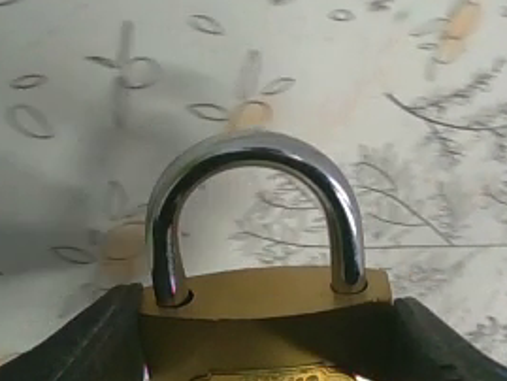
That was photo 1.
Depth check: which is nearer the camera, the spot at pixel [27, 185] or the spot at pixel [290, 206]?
spot at pixel [27, 185]
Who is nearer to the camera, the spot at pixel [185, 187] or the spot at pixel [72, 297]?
spot at pixel [185, 187]
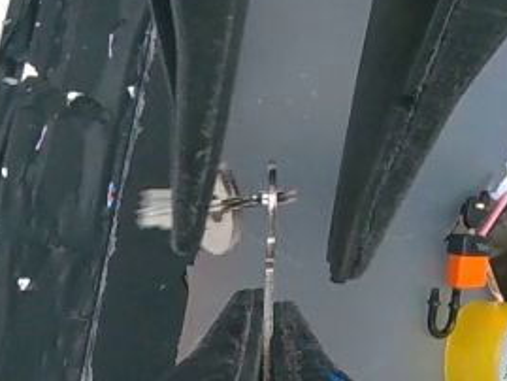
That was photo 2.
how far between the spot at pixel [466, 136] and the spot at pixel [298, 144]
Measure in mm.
209
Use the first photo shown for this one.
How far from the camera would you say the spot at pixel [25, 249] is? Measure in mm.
144
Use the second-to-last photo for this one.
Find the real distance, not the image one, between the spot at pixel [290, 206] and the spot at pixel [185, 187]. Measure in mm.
59
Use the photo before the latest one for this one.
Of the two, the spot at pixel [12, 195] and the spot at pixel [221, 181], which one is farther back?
spot at pixel [221, 181]
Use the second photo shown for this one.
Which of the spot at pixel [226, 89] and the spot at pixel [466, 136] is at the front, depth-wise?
spot at pixel [226, 89]
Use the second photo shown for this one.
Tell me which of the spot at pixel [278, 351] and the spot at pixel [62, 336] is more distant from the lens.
spot at pixel [62, 336]
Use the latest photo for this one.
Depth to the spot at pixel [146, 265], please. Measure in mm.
391
